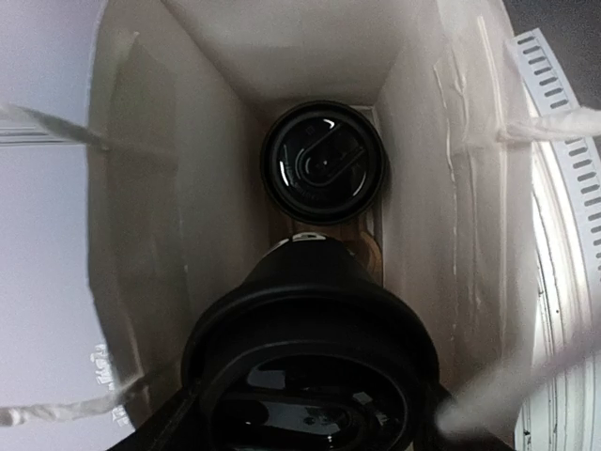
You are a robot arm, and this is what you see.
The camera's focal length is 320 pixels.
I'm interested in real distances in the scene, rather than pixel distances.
<question>What's the as-the-crow-flies distance from the spot at (562,276) to the spot at (219,357)? Tell me briefly.</question>
<answer>11.1 inches or so.</answer>
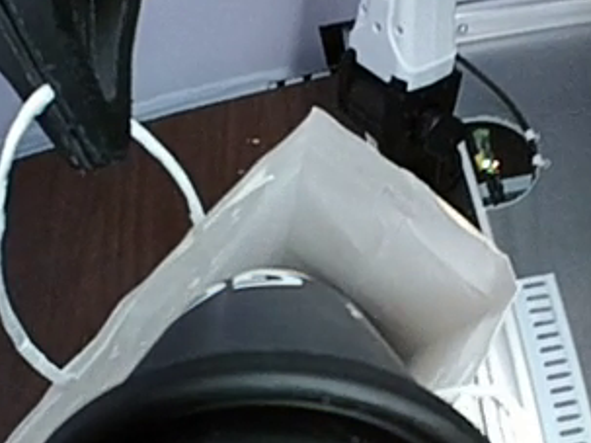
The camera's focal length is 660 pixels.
<question>What's the as-the-crow-flies distance from the spot at (322,80) to the spot at (98,104)? Tell me briefly.</question>
<answer>20.5 inches or so.</answer>
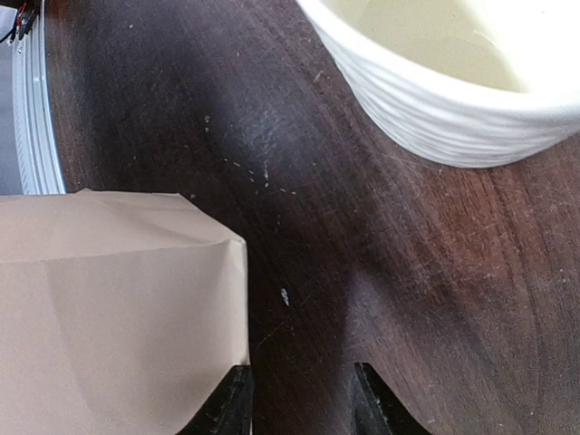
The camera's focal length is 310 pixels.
<question>What's the as-the-crow-flies distance from the spot at (323,289) to the spot at (375,164)? Tell me briefly.</question>
<answer>2.5 inches or so.</answer>
